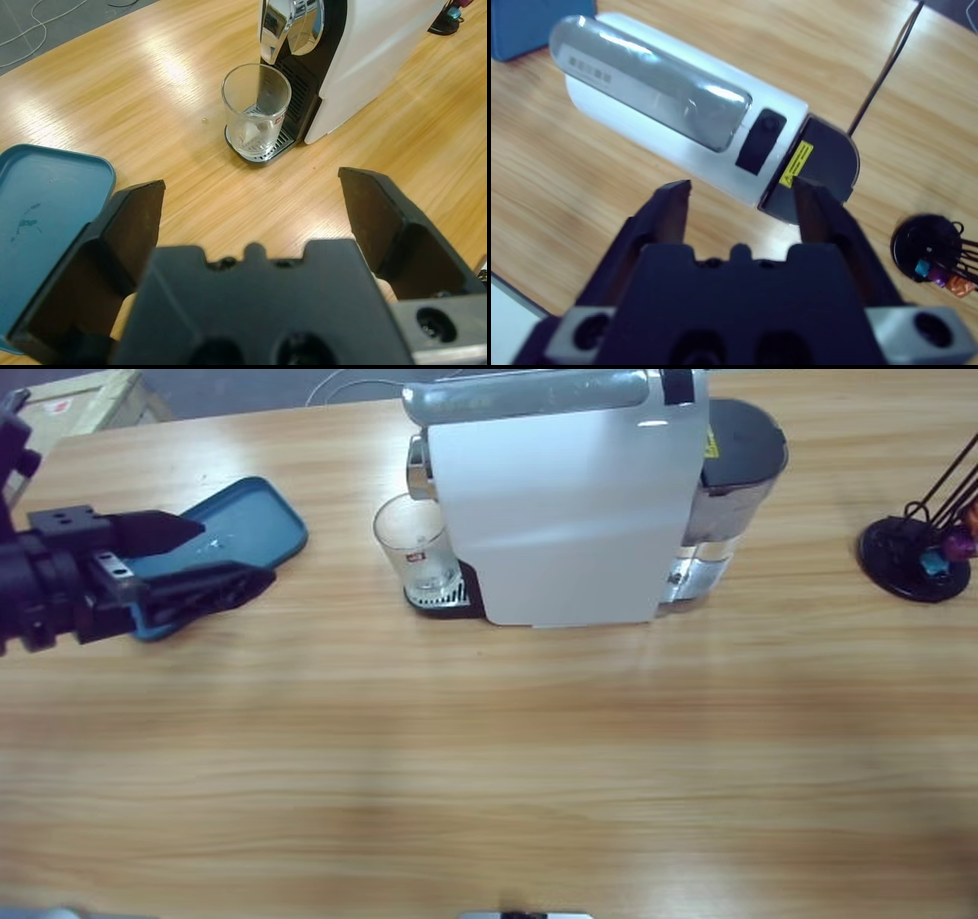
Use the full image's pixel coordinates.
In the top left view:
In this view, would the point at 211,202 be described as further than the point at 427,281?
Yes

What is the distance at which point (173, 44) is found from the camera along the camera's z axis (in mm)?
393

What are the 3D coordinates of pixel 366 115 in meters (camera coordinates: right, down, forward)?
(0.191, -0.132, 0.365)

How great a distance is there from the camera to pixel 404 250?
0.254 feet

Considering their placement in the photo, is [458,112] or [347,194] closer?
[347,194]

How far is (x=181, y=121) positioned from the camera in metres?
0.344

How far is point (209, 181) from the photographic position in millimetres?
315

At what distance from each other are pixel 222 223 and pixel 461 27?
2.156 feet

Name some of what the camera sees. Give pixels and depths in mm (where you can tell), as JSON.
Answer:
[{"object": "chrome spout", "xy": [293, 23], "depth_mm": 173}, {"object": "glass", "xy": [256, 110]}]

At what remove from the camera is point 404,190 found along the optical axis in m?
0.324

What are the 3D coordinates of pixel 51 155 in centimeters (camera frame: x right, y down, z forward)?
(-27.4, -5.8, 31.2)

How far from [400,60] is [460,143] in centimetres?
17.6

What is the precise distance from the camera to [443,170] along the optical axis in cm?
33.8

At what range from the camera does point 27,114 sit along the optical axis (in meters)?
0.333

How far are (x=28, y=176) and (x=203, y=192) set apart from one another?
237 millimetres

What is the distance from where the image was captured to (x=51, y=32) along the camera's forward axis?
1.402 m

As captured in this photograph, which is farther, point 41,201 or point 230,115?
point 41,201

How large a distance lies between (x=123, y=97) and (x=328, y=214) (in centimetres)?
35.7
